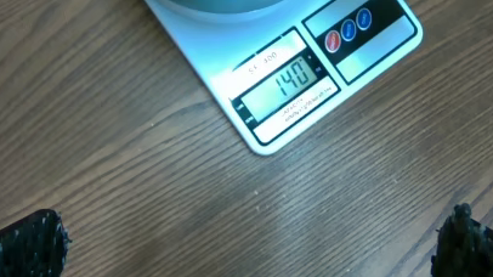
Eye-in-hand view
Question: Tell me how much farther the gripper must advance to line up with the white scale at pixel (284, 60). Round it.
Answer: Something like 0.19 m.

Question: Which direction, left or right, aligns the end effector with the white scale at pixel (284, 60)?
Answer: It's right for the white scale at pixel (284, 60).

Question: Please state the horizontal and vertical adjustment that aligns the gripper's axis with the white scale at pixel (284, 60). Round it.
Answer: It's 0.02 m to the right and 0.03 m down.

